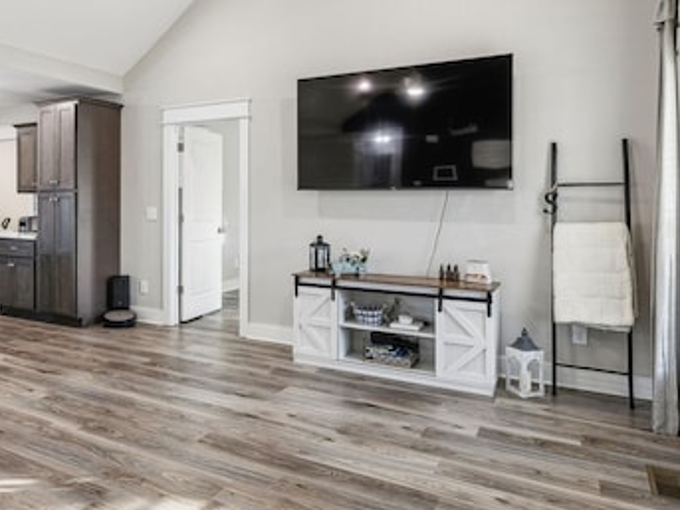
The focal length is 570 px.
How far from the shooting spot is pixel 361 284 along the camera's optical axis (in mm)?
4360

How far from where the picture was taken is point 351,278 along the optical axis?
448 centimetres

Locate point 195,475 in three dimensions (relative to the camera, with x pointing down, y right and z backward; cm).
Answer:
(105, -71, -270)

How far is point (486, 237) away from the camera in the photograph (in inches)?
176

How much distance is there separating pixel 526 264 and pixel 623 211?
69 centimetres

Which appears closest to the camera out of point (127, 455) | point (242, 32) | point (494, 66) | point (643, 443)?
point (127, 455)

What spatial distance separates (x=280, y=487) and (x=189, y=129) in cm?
415

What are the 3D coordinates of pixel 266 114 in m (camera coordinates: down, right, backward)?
(-1.30, -0.69, -5.09)

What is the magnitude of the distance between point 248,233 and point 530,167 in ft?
7.88

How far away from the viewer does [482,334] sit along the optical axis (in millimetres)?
4080

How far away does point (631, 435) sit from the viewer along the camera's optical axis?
11.8 feet

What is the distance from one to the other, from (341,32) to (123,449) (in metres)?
3.67

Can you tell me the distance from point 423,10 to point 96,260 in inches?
155

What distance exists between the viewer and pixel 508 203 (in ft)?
14.5

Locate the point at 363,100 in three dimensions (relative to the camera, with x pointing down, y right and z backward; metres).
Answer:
(-1.25, 0.16, -4.57)

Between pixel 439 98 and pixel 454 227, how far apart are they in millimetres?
979

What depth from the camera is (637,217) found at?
4128 millimetres

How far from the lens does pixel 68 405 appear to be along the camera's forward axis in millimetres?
3410

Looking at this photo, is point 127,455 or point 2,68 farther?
point 2,68

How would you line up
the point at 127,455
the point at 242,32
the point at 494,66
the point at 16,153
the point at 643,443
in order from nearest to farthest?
the point at 127,455
the point at 643,443
the point at 494,66
the point at 242,32
the point at 16,153

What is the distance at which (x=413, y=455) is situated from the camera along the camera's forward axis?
311cm

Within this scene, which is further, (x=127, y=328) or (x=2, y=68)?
(x=127, y=328)

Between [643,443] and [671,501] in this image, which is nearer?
[671,501]
